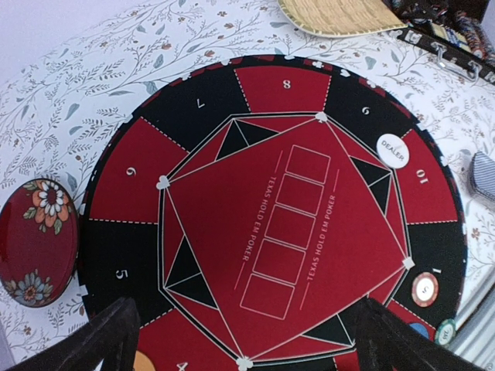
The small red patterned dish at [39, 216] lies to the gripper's left.
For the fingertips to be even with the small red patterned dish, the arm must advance 15.1 cm.
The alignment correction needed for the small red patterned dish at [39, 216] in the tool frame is 25.9 cm left and 6.3 cm down.
